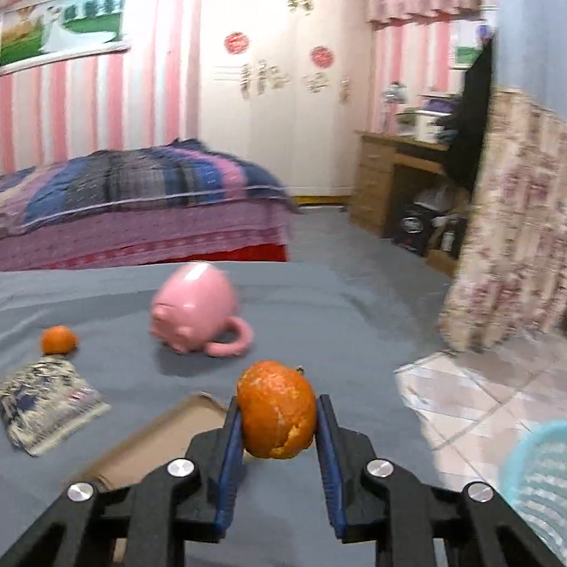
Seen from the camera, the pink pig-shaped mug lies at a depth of 0.31m.
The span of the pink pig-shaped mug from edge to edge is 0.09m.
